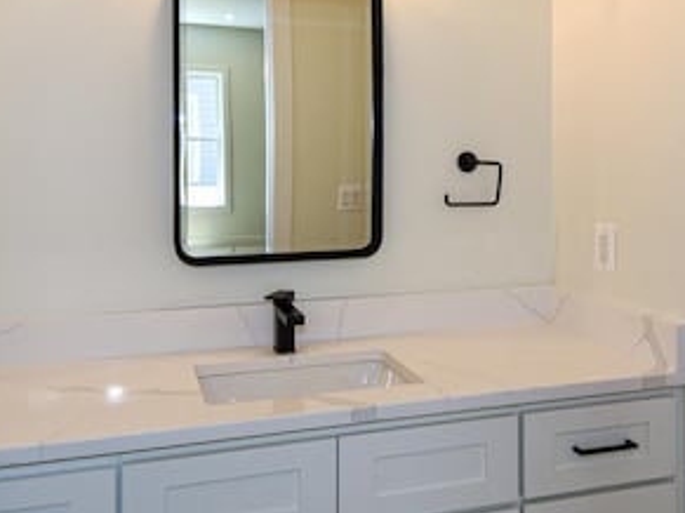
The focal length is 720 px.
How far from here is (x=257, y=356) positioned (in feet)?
5.94

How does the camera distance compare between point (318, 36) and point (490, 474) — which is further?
point (318, 36)

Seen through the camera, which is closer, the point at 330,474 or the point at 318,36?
the point at 330,474

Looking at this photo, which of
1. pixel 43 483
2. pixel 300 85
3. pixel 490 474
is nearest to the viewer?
pixel 43 483

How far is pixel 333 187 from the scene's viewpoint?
1924 mm

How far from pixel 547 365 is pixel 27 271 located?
1237 millimetres

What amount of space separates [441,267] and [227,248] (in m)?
0.61

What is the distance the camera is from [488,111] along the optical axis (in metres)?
2.04

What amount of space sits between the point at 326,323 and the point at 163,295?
42 centimetres

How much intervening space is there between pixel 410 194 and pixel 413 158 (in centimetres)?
10

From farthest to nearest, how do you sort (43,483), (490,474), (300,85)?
(300,85)
(490,474)
(43,483)

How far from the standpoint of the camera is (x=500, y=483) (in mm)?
1555

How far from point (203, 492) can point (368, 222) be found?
0.85 m

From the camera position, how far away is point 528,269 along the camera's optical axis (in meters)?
2.12

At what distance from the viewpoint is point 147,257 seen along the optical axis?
1.82m

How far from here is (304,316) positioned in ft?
6.22

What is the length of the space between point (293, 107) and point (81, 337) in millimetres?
765

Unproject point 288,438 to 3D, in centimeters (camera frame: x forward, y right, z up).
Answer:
(142, -10, -34)

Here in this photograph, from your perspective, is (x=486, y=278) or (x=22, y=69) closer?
(x=22, y=69)

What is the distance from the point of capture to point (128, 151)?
1.77 metres

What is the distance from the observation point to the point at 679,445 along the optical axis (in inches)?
65.9

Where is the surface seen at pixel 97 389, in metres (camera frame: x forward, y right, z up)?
(1.56, -0.51, -0.27)

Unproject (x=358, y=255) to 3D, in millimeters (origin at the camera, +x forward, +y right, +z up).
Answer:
(1970, 47, 10)
